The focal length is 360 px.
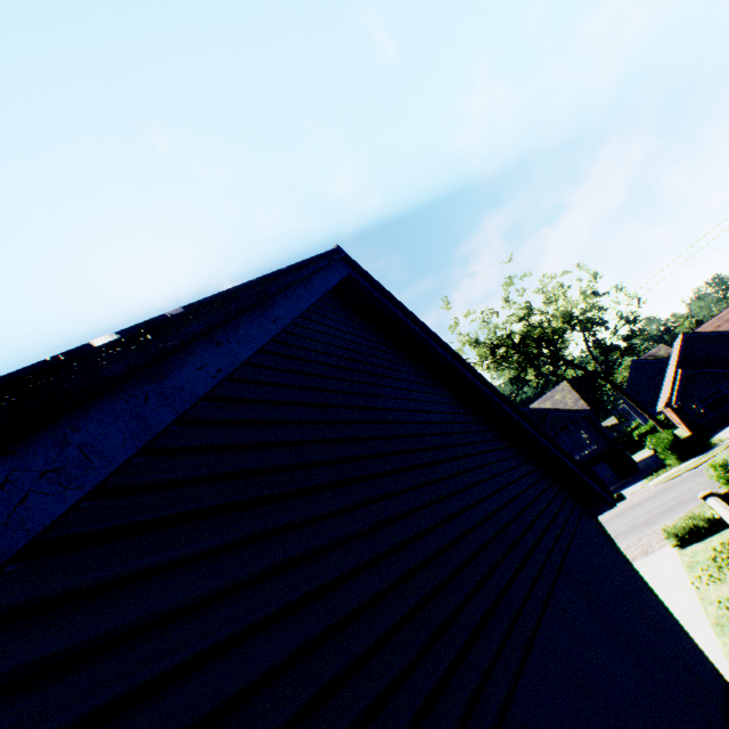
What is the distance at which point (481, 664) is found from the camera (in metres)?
2.11

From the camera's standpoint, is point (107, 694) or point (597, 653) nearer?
point (107, 694)

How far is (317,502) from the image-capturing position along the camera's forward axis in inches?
81.1

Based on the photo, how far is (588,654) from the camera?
3.08m

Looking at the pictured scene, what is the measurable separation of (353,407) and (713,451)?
30.5 m

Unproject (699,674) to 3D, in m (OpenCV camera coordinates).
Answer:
(4.46, 4.13, 4.85)

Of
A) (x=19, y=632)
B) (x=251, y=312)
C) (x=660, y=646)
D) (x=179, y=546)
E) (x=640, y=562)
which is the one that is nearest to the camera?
(x=19, y=632)

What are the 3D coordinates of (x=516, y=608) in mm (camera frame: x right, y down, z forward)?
(1158, 1860, 2775)

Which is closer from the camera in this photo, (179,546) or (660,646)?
(179,546)

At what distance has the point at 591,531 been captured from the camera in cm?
598

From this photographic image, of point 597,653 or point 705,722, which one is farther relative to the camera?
point 705,722

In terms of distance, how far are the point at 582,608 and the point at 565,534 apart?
1.35 meters

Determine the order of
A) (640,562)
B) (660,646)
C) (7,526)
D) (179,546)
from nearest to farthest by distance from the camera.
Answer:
(7,526) < (179,546) < (660,646) < (640,562)

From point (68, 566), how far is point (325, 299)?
145 inches

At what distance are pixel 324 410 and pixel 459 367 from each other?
3098 millimetres

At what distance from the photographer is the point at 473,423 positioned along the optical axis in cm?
539

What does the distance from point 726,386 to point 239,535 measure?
2153 inches

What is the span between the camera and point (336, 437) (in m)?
2.63

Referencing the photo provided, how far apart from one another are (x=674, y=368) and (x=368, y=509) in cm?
4269

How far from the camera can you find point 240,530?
63.7 inches

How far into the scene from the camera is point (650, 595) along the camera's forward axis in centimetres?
588

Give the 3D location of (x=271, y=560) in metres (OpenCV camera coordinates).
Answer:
(-0.41, 0.87, 1.62)

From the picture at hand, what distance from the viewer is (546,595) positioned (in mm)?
3277
